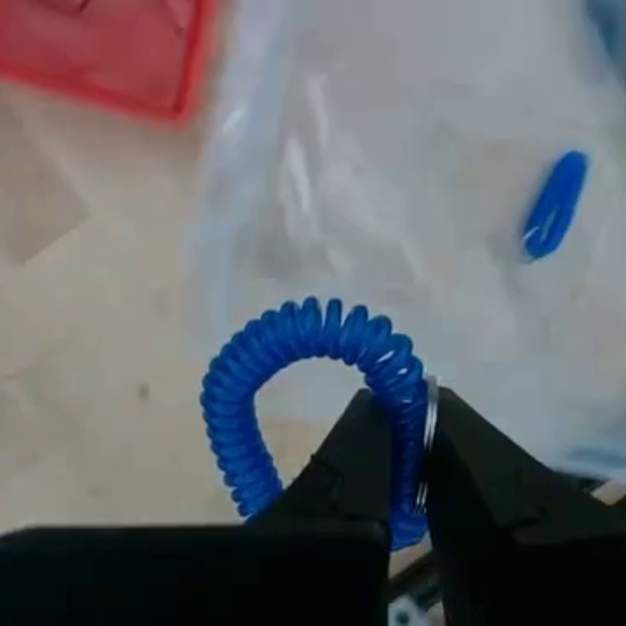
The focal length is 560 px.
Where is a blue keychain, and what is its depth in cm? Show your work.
Pixel: (555, 207)
Endpoints: (537, 258), (572, 152)
Apparent size = sqrt((572 - 537)**2 + (258 - 152)**2) = 112 px
Real size ~ 6.6 cm
Distance = focal length * real size / apparent size = 560 * 6.6 / 112 = 33.0 cm
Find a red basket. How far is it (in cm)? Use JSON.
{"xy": [106, 51], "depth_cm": 28.5}
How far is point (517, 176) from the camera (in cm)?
33.8
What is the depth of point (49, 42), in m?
0.279
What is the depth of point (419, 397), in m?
0.098
